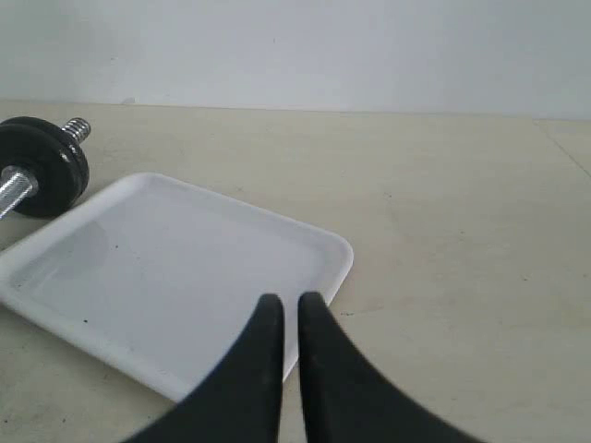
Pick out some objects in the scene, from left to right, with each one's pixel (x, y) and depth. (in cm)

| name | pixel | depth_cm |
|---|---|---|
| black dumbbell | [44, 167] | 40.2 |
| white plastic tray | [155, 277] | 36.9 |

